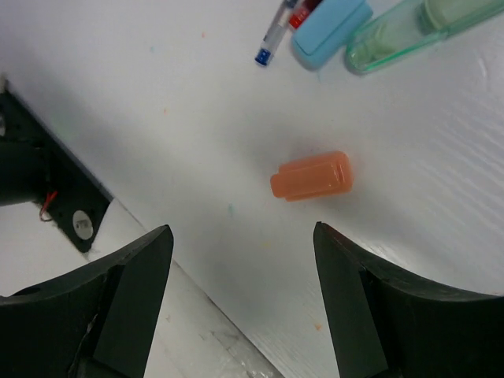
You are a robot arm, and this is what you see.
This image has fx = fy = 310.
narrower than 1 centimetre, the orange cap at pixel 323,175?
no
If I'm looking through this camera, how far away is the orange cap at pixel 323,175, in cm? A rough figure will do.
17 centimetres
